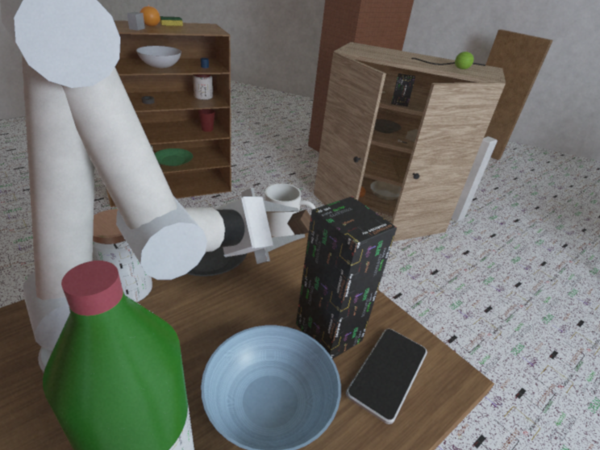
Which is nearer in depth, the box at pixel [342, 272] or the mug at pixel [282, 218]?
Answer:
The box.
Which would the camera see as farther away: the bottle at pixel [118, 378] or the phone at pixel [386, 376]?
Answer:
The phone.
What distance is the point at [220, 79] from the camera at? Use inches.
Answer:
74.1 in.
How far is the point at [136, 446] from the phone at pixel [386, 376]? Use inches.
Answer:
14.3 in.
